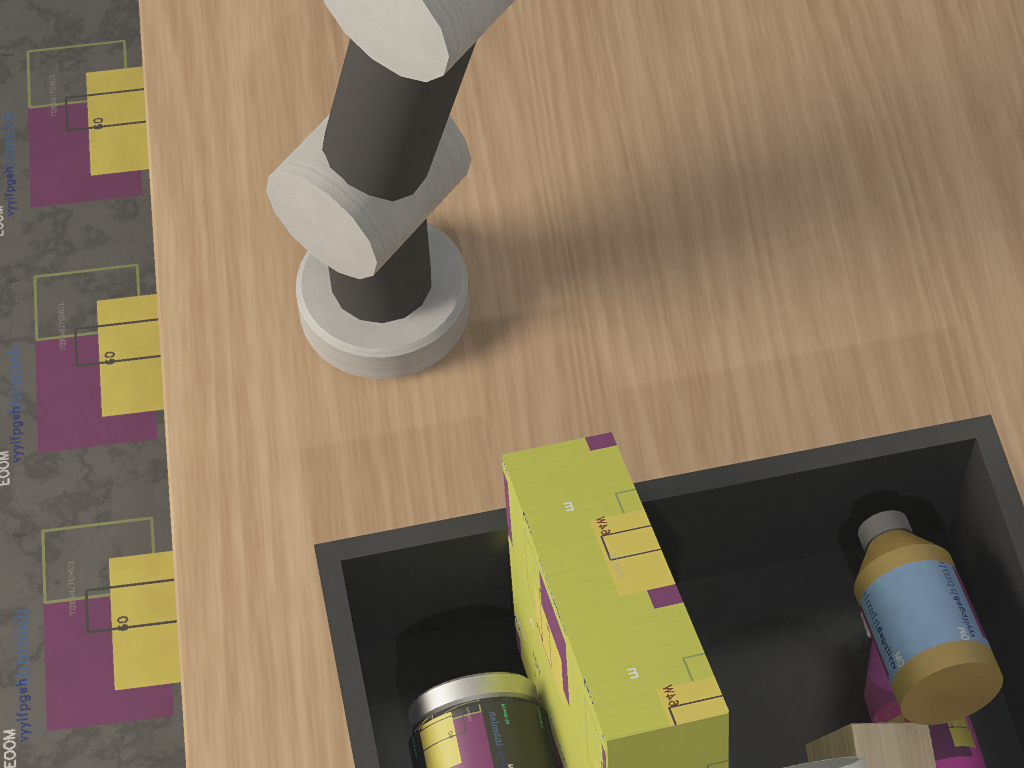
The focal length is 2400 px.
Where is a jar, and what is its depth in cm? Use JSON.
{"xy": [481, 725], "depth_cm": 131.6}
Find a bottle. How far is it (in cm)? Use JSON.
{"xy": [923, 624], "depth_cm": 132.3}
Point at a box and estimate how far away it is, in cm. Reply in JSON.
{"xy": [605, 616], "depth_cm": 123.7}
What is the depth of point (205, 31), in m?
1.71
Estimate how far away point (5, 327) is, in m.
2.64
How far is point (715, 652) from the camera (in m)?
1.45
